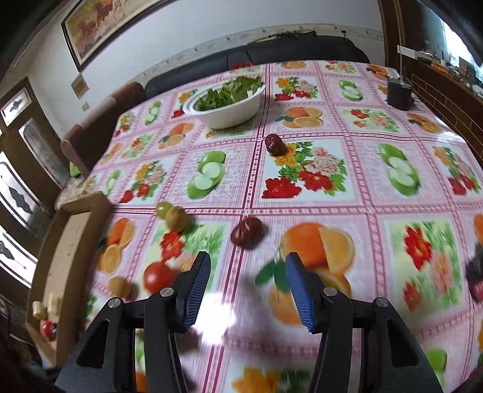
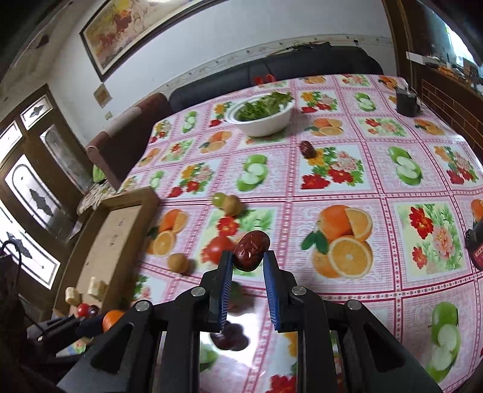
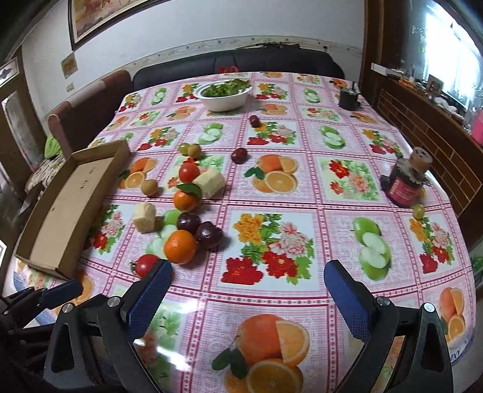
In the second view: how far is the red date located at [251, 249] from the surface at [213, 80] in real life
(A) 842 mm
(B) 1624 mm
B
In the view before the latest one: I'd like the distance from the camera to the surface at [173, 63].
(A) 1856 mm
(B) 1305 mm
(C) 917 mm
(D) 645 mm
B
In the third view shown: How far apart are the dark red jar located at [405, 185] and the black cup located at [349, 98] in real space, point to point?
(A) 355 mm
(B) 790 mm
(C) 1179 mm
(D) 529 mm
A
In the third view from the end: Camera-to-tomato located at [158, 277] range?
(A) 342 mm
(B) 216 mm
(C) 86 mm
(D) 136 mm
D
